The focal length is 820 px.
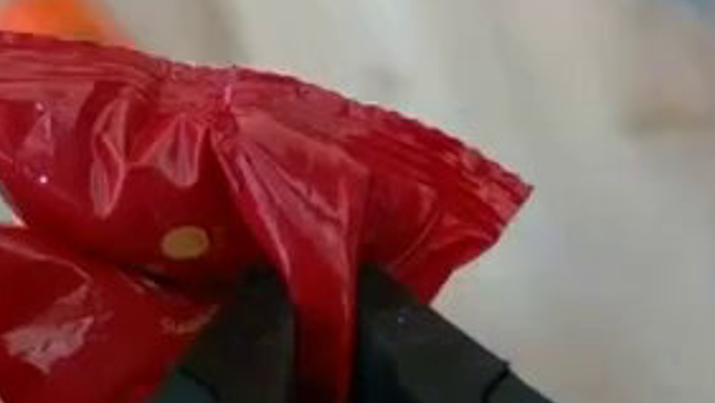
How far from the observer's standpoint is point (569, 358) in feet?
0.701

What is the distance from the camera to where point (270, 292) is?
0.098 meters

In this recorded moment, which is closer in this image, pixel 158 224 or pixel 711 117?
pixel 158 224

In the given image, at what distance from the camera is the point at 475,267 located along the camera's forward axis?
216 millimetres

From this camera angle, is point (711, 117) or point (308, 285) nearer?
point (308, 285)

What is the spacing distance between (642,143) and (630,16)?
0.034m

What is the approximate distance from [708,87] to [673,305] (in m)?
0.056

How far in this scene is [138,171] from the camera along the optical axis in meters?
0.102

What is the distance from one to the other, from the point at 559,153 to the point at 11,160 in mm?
151

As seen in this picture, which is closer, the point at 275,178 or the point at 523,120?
the point at 275,178

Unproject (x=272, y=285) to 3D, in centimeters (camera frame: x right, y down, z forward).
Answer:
(-1.1, 1.0, 9.9)

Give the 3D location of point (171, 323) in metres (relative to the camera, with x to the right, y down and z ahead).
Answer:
(-0.024, 0.016, 0.105)

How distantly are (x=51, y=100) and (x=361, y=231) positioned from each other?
0.145ft

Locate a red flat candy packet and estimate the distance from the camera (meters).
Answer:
(183, 191), 0.102 meters

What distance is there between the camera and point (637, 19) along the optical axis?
0.734ft

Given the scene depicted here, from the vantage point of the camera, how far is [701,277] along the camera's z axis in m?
0.216

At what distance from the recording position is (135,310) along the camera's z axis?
0.105m

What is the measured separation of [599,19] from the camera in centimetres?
22.4
